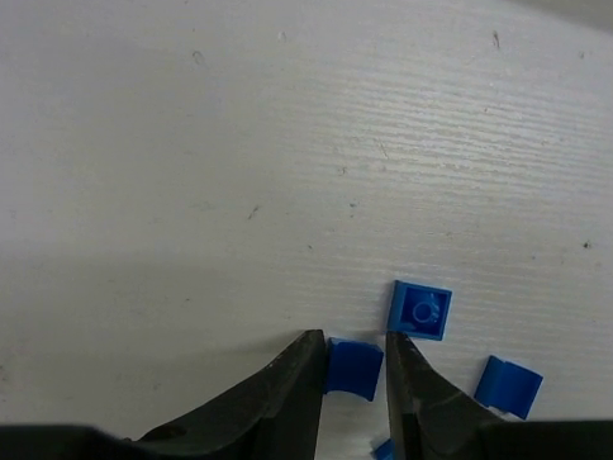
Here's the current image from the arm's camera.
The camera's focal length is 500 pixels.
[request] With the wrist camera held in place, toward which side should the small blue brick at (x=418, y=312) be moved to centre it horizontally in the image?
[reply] Left.
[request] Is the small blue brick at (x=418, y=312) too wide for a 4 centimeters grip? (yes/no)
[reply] No.
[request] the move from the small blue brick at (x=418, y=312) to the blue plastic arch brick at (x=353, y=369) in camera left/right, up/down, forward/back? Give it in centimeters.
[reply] Left 2.0 centimeters; down 1.8 centimeters; forward 0.1 centimeters.
